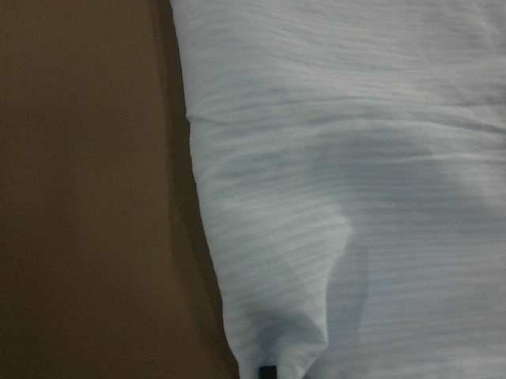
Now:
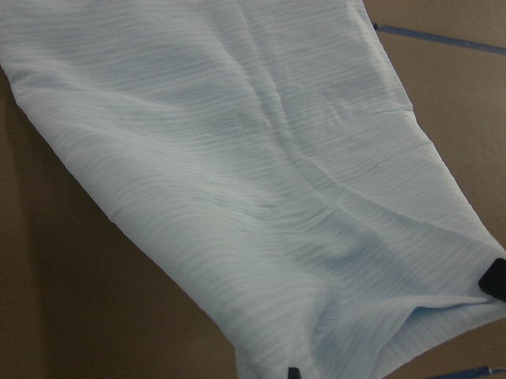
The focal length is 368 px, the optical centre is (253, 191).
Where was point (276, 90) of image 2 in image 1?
out of view
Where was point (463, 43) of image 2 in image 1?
out of view
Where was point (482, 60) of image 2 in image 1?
out of view
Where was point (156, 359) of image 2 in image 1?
out of view
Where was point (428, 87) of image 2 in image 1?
out of view
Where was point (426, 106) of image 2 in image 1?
out of view
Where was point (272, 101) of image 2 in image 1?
out of view
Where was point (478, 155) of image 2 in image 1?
out of view
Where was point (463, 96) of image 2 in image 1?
out of view
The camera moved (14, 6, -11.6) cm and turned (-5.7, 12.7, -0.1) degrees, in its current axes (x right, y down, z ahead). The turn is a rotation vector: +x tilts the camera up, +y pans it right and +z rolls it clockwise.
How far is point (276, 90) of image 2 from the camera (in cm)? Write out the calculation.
Same point in image 1: out of view, so can't triangulate
Depth ≈ 32.8 cm
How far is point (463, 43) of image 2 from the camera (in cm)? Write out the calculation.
Same point in image 1: out of view, so can't triangulate
Depth ≈ 46.6 cm
